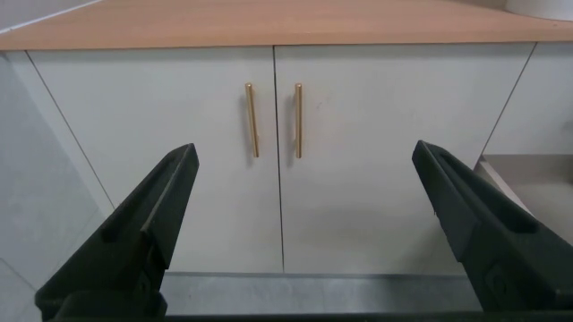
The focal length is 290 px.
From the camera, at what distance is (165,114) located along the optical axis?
19.98 inches

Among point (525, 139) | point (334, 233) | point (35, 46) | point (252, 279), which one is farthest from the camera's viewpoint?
point (252, 279)

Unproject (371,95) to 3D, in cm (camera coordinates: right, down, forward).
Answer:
(14.2, -11.3, 47.6)

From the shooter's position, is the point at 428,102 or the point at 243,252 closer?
the point at 428,102

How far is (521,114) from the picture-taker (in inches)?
19.44

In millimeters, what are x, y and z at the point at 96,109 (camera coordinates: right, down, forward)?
(-328, -96, 505)

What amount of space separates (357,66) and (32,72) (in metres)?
0.521

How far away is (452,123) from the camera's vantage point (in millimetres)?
508

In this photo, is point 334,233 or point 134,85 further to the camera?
point 334,233

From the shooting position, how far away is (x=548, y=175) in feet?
1.910

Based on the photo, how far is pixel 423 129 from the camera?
51.6 centimetres

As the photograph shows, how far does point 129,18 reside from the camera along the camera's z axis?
0.525 m

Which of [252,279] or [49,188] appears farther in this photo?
[252,279]

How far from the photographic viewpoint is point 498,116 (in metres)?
0.497

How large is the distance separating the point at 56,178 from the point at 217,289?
1.795ft

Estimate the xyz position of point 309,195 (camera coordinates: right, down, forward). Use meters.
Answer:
(0.053, 0.067, 0.628)

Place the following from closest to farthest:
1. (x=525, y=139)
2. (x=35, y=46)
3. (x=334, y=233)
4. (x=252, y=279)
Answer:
(x=35, y=46)
(x=525, y=139)
(x=334, y=233)
(x=252, y=279)

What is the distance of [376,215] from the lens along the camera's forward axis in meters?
0.664

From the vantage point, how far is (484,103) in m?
0.480

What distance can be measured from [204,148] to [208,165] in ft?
0.130

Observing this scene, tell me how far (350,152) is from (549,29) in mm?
334

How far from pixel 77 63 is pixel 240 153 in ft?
0.973

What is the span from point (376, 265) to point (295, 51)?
2.036ft
